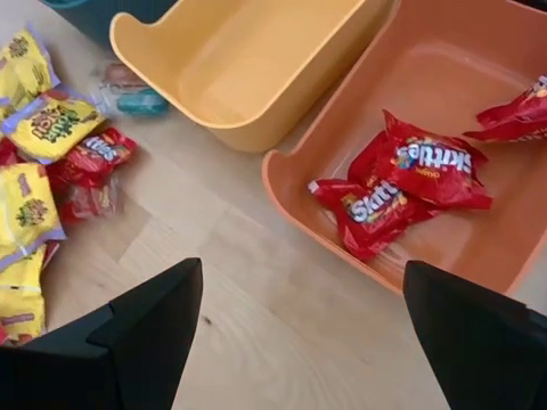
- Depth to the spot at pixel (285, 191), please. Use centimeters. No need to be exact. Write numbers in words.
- Twenty-four centimetres
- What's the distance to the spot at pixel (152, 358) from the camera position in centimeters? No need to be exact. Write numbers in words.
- Seven centimetres
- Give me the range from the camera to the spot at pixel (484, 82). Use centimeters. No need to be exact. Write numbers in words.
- Twenty-eight centimetres
